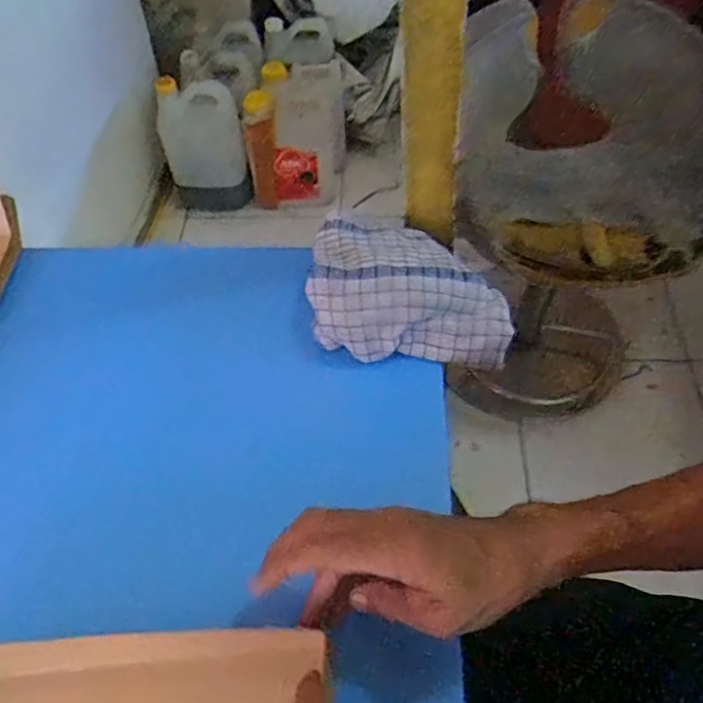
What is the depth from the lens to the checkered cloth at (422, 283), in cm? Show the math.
Edge pixels: (306, 297), (505, 297)
Actual size parallel to the image plane ≈ 17.3 cm
Apparent size = 505 − 306 = 199 px
Focal length ≈ 620 px
Distance = focal length × actual size ÷ apparent size = 620 × 17.3 ÷ 199 = 53.9 cm
